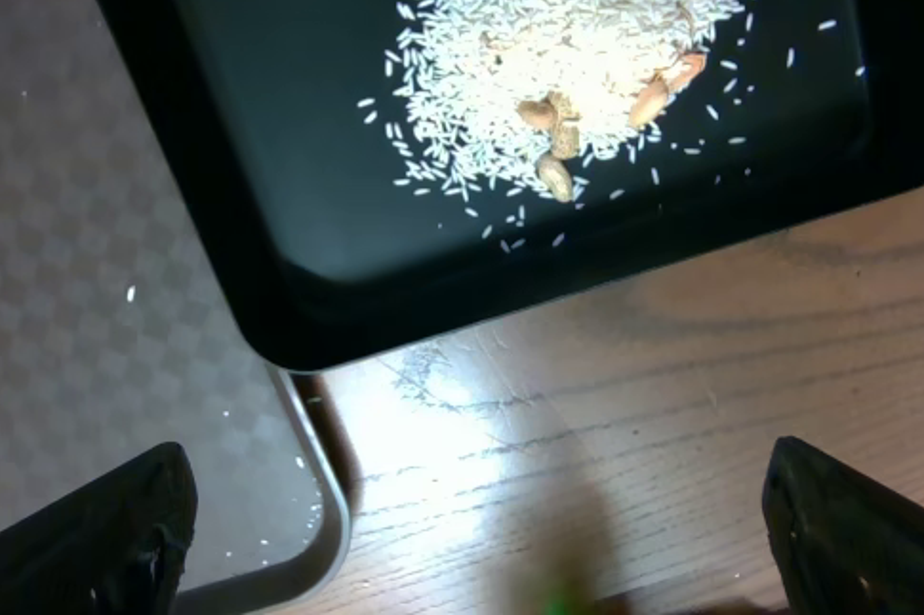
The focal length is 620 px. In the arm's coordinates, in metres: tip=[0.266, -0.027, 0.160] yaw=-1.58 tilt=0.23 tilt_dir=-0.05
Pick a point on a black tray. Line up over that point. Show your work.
Black tray: pixel (254, 21)
Where the gripper would land: (465, 272)
Gap right in the picture ≈ -0.082 m
Gap up in the picture ≈ 0.099 m
Picture right, in the arm's axes = (cos(yaw), sin(yaw)) = (cos(-1.58), sin(-1.58)) = (-0.009, -1.000)
Picture up, in the arm's axes = (-sin(yaw), cos(yaw)) = (1.000, -0.009)
Move = gap right · picture right + gap up · picture up = -0.082 · (-0.009, -1.000) + 0.099 · (1.000, -0.009) = (0.100, 0.081) m
Goal = tip + move = (0.266, -0.027) + (0.100, 0.081) = (0.366, 0.054) m
Distance to move = √(0.100² + 0.081²) = 0.129 m
Already lined up (within 0.02 m)? 0.129 ≥ 0.02, so no
